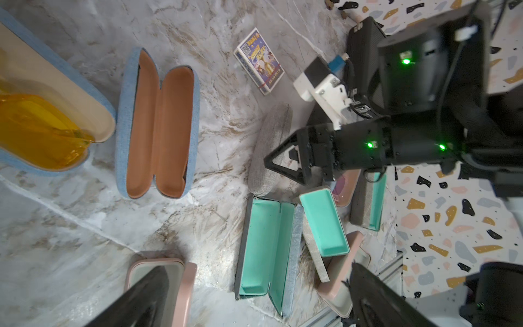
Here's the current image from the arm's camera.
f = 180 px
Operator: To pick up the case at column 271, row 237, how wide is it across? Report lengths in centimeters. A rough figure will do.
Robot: My estimate is 10 centimeters.
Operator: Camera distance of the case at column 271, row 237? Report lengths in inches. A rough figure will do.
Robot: 13 inches from the camera.
